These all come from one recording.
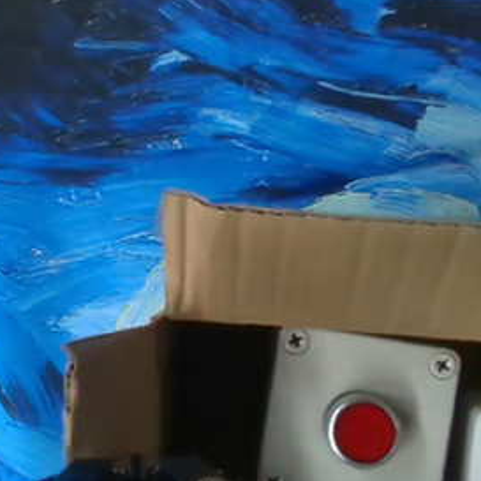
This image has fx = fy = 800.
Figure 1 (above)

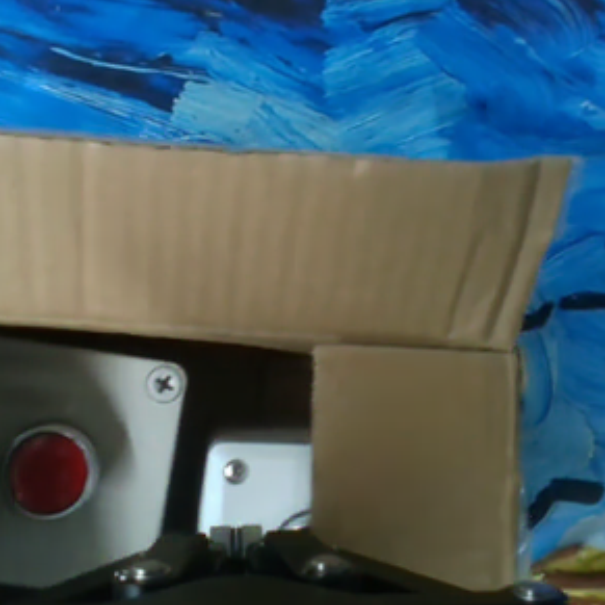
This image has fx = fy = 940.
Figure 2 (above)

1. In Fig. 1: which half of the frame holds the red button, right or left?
Right
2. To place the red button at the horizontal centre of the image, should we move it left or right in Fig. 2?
Right
